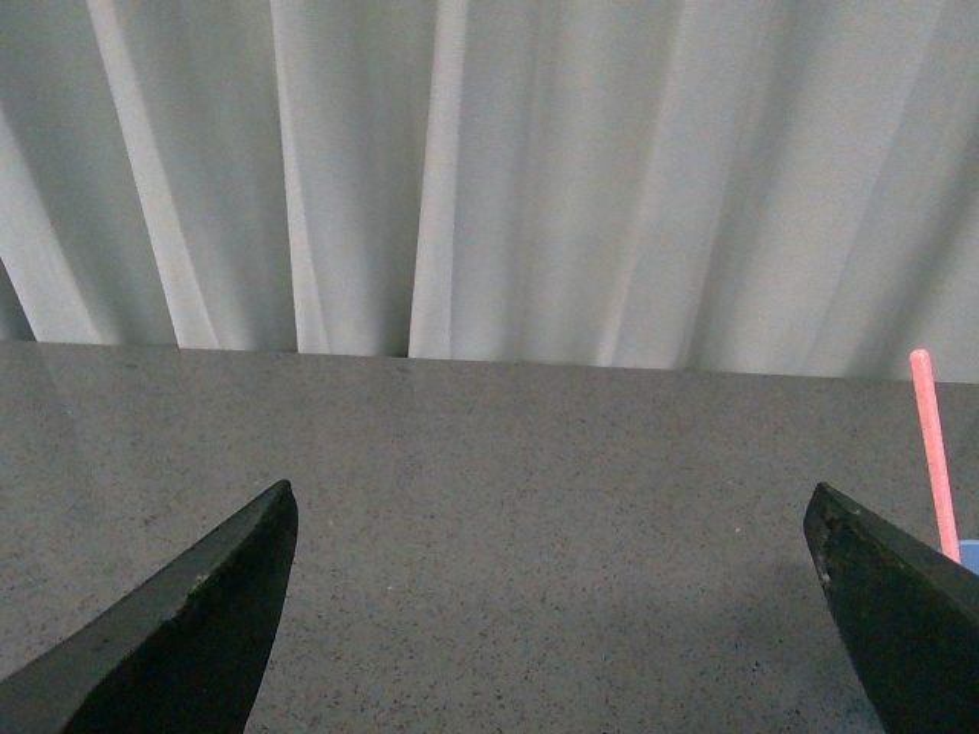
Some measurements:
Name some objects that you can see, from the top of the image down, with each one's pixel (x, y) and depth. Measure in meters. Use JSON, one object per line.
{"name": "white curtain", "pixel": [738, 185], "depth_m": 0.581}
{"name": "blue container", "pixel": [970, 546], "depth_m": 0.318}

